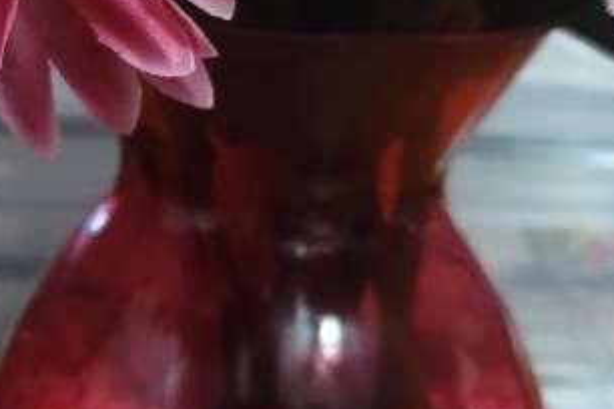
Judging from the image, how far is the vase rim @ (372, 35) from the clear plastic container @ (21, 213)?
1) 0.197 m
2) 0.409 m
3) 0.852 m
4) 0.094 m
2)
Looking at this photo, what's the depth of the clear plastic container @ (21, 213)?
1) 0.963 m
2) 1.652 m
1)
